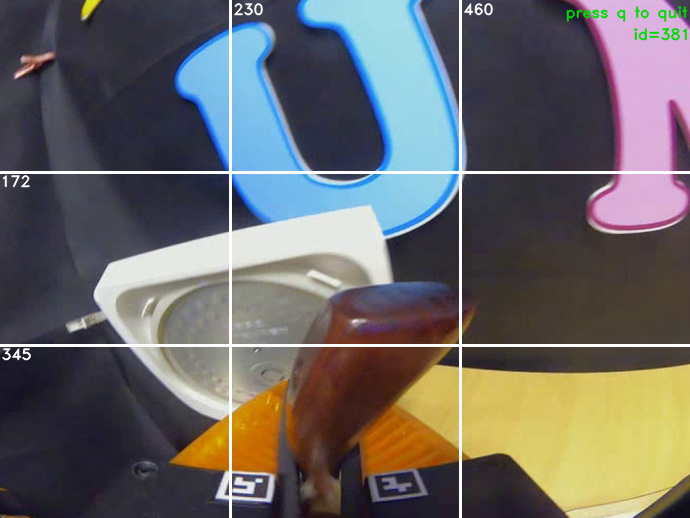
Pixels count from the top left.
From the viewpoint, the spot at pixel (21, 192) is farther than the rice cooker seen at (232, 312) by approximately 182 mm.
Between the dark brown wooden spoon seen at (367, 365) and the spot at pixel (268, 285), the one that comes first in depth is the dark brown wooden spoon seen at (367, 365).
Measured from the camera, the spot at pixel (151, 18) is 255 mm away.
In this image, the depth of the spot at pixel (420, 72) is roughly 233 mm.
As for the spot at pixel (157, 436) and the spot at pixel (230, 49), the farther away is the spot at pixel (157, 436).
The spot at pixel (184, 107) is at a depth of 323 mm.
